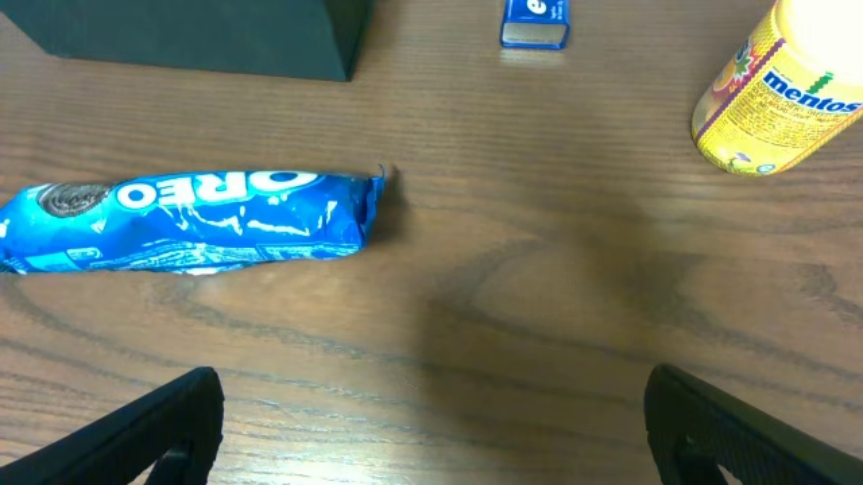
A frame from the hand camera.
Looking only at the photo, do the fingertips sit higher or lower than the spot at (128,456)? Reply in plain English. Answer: The fingertips are higher in the photo.
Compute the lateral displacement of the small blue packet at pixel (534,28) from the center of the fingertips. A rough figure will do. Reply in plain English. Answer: The horizontal offset in the image from the tool tip to the small blue packet at pixel (534,28) is 6 centimetres right.
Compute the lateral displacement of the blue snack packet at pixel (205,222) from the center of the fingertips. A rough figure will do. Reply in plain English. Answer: The horizontal offset in the image from the tool tip to the blue snack packet at pixel (205,222) is 9 centimetres left.
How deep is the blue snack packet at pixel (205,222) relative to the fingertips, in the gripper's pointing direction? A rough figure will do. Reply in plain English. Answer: The axial distance from the jaws to the blue snack packet at pixel (205,222) is 10 centimetres.
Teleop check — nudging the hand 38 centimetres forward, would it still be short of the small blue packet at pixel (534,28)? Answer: No.
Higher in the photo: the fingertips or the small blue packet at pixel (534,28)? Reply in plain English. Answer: The small blue packet at pixel (534,28) is higher in the photo.
